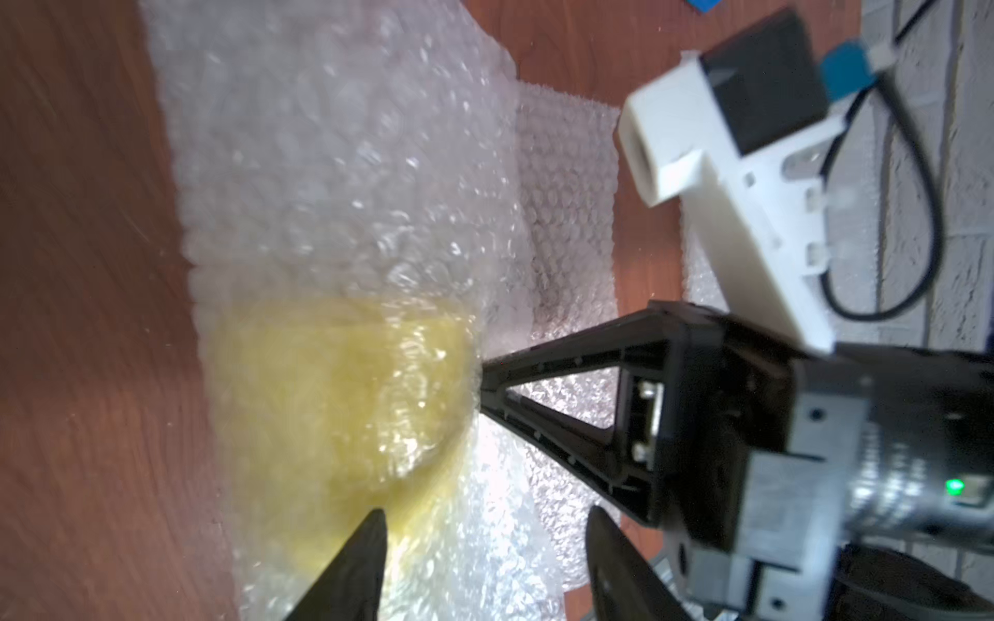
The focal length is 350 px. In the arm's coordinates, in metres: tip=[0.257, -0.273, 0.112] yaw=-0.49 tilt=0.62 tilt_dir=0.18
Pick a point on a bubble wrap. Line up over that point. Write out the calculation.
Bubble wrap: at (567, 153)
Going straight down, the gripper lands at: (400, 404)
Gap right in the picture ≈ 0.103 m
Gap up in the picture ≈ 0.130 m
Picture right, in the arm's axes = (cos(yaw), sin(yaw)) = (cos(-0.49), sin(-0.49)) = (0.882, -0.471)
Picture up, in the arm's axes = (-sin(yaw), cos(yaw)) = (0.471, 0.882)
Move = gap right · picture right + gap up · picture up = 0.103 · (0.882, -0.471) + 0.130 · (0.471, 0.882) = (0.152, 0.066) m
Goal = tip + move = (0.257, -0.273) + (0.152, 0.066) = (0.409, -0.207) m
Length of the move = √(0.152² + 0.066²) = 0.166 m
Lined up to begin with (within 0.02 m)? 0.166 ≥ 0.02, so no
